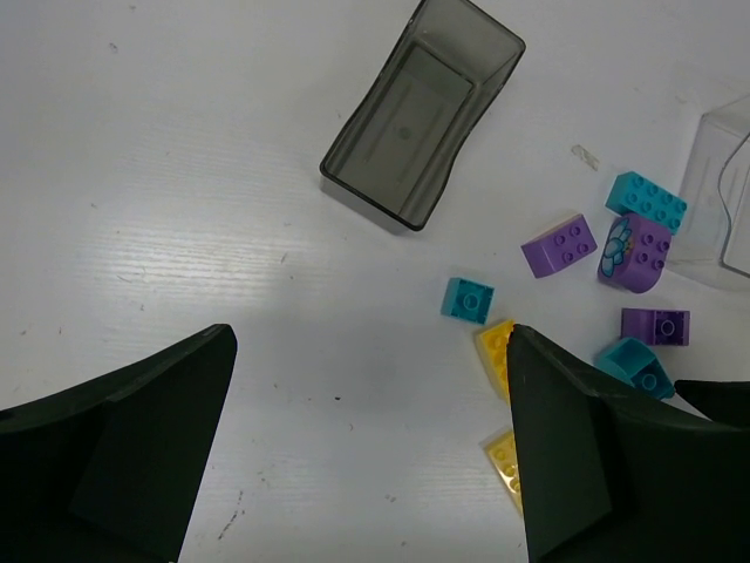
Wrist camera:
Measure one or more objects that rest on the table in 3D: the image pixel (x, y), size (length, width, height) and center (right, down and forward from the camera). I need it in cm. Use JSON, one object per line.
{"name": "teal toy block", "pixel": [464, 299], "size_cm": [3.5, 3.2, 2.1], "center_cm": [7.3, 1.6, 37.2]}
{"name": "purple toy block", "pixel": [636, 248], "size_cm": [6.3, 3.8, 4.0], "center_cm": [21.9, -2.3, 39.1]}
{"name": "purple toy block", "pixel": [572, 241], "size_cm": [5.6, 3.4, 2.2], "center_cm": [15.4, -2.9, 38.8]}
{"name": "teal toy block", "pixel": [631, 191], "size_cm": [6.7, 3.6, 2.2], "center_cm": [23.7, -6.8, 40.4]}
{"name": "purple toy block", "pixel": [652, 327], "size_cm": [5.6, 3.0, 2.3], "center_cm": [24.9, 4.0, 40.6]}

